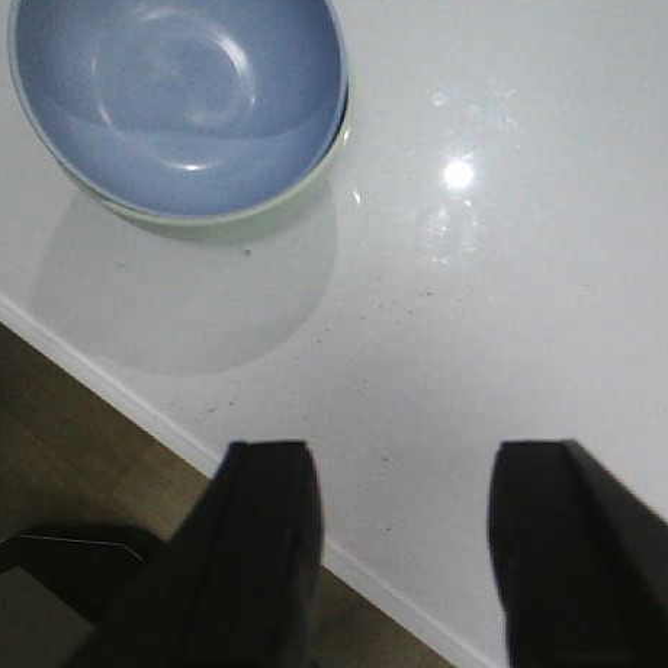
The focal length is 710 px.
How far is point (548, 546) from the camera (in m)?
0.090
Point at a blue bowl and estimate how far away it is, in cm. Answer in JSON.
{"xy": [183, 90], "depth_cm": 35.2}
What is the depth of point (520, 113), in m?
0.385
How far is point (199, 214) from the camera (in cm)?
32.1
